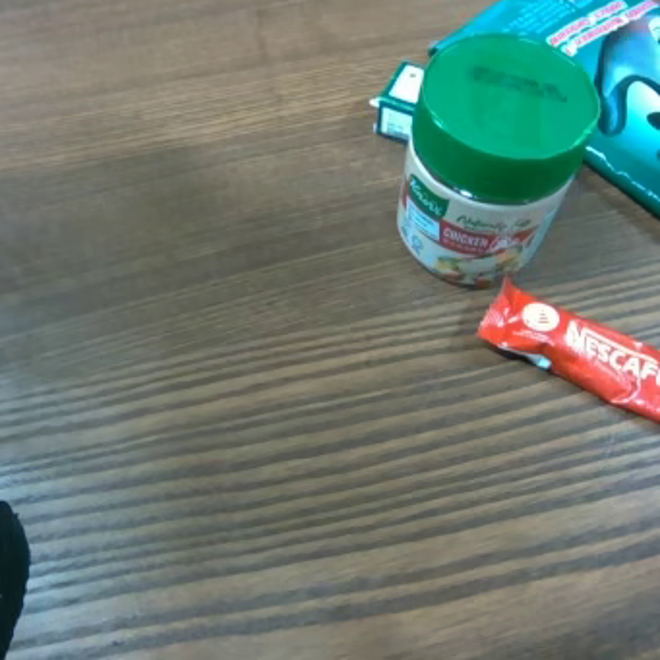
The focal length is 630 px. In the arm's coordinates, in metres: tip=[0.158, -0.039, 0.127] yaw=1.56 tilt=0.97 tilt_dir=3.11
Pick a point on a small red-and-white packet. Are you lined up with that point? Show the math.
Small red-and-white packet: at (631, 376)
Where the gripper would land, going straight down: (340, 608)
Gap right in the picture ~ 0.116 m
Gap up in the picture ~ 0.084 m
Picture right, in the arm's axes = (cos(yaw), sin(yaw)) = (cos(1.56), sin(1.56)) = (0.011, 1.000)
Picture up, in the arm's axes = (-sin(yaw), cos(yaw)) = (-1.000, 0.011)
Move = gap right * picture right + gap up * picture up = 0.116 * (0.011, 1.000) + 0.084 * (-1.000, 0.011) = (-0.083, 0.117) m
Goal = tip + move = (0.158, -0.039) + (-0.083, 0.117) = (0.075, 0.078) m
Distance to move = sqrt((-0.083)**2 + 0.117**2) = 0.143 m
Lined up (within 0.02 m)? 0.143 >= 0.02, so no
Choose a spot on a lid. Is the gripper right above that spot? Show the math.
Lid: at (508, 111)
Where the gripper would land, going straight down: (340, 608)
Gap right in the picture ~ 0.057 m
Gap up in the picture ~ 0.155 m
Picture right, in the arm's axes = (cos(yaw), sin(yaw)) = (cos(1.56), sin(1.56)) = (0.011, 1.000)
Picture up, in the arm's axes = (-sin(yaw), cos(yaw)) = (-1.000, 0.011)
Move = gap right * picture right + gap up * picture up = 0.057 * (0.011, 1.000) + 0.155 * (-1.000, 0.011) = (-0.154, 0.059) m
Goal = tip + move = (0.158, -0.039) + (-0.154, 0.059) = (0.004, 0.020) m
Distance to move = sqrt((-0.154)**2 + 0.059**2) = 0.165 m
Lined up (within 0.02 m)? 0.165 >= 0.02, so no
